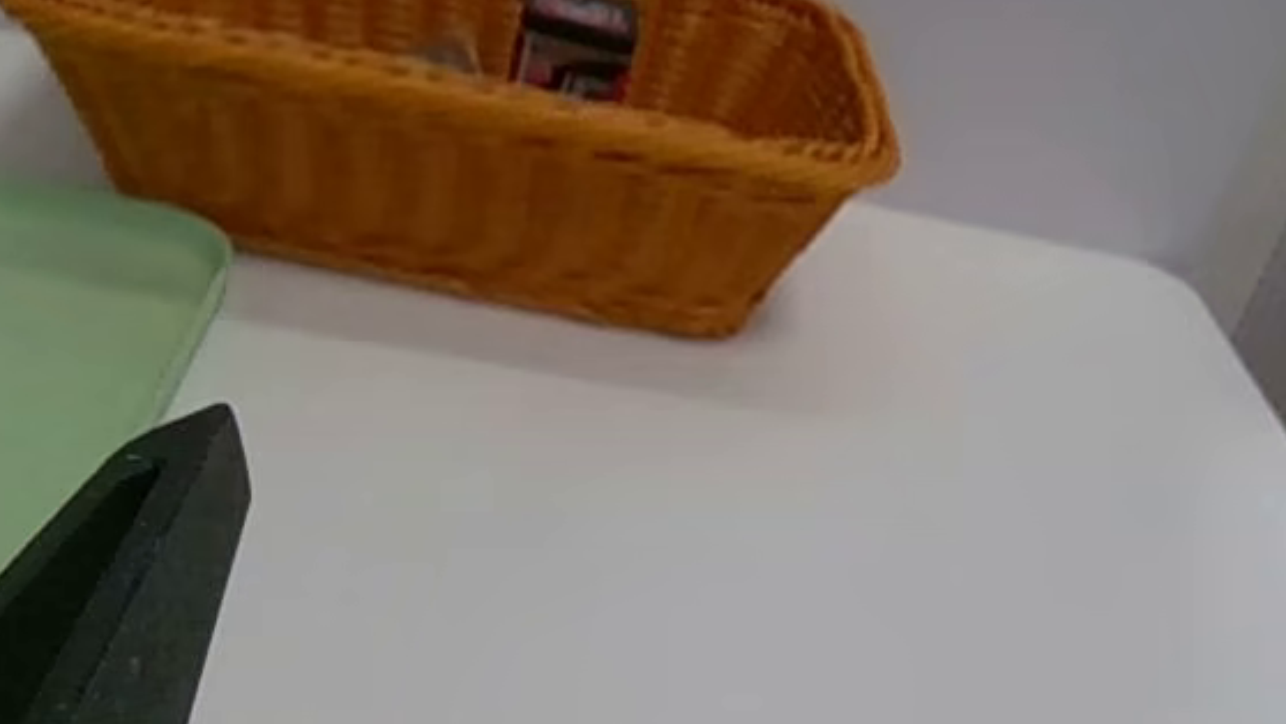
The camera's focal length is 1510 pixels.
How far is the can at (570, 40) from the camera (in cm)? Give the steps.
True size ≈ 4.2 cm
Edges: (518, 25), (633, 58)
Apparent size = √((633 − 518)² + (58 − 25)²) = 120 px
Distance from the camera = focal length × true size ÷ apparent size = 1510 × 4.2 ÷ 120 = 52.9 cm
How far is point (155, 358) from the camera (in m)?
0.448
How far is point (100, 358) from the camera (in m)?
0.441
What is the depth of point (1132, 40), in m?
0.660
